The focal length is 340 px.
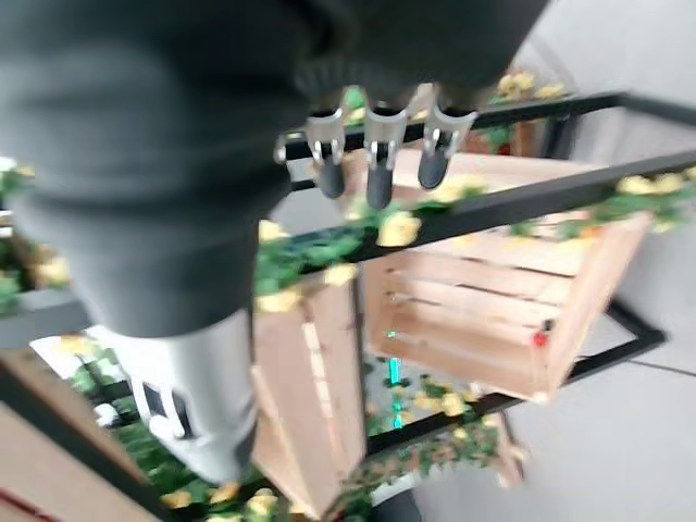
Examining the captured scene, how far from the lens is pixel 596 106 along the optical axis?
831 mm

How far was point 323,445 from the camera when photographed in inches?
19.73

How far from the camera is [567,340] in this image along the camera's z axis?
66.4 cm

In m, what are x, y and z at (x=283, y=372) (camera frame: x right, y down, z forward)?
(-0.047, 0.096, 0.349)

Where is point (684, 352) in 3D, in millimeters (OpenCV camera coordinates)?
(900, 189, 863)

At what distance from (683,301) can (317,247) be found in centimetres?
101.6

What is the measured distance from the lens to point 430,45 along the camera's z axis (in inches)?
2.88

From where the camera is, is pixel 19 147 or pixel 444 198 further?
pixel 444 198

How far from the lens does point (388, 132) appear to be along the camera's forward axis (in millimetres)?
152

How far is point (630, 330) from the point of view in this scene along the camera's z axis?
94.1 cm

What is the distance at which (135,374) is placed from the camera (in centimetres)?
7.2

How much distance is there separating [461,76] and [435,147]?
0.068 meters

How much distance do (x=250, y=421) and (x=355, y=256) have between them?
27.1cm

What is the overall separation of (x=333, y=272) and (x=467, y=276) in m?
0.561

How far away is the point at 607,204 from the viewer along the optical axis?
0.450m

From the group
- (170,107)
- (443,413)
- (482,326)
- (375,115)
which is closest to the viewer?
(170,107)

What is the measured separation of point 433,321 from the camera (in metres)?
0.921

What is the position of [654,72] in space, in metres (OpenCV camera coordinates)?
(0.738, -0.469, 0.768)

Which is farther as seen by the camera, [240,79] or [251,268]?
[251,268]

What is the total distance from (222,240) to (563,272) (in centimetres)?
80.9

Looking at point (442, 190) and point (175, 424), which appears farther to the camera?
point (442, 190)

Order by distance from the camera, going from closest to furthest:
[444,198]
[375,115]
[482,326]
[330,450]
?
[375,115], [444,198], [330,450], [482,326]

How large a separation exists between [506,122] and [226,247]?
35.10 inches
